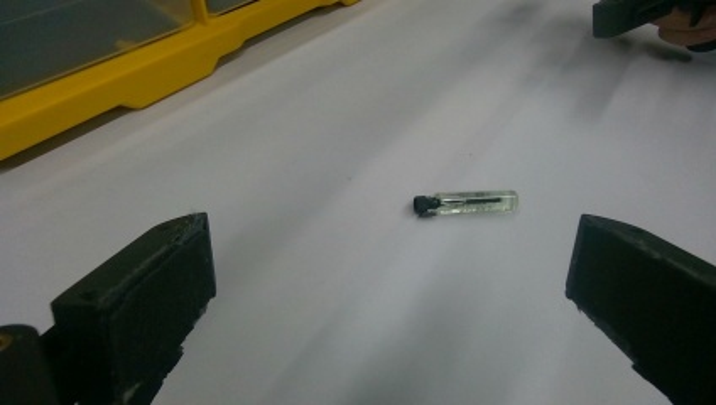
Out of the spot at pixel column 556, row 250 and the spot at pixel column 103, row 255, which is closer in?
the spot at pixel column 103, row 255
I need the depth offset of the vial near column 468, row 203 relative to the spot at pixel column 434, row 340, please. Answer in cm. Write numbers in words.
three centimetres
depth from camera for the spot at pixel column 61, row 81
Answer in cm. Write numbers in words.
seventeen centimetres
How much distance separates the camera from the spot at pixel column 522, row 91? Answer in cm. Write numbers in words.
twenty-five centimetres
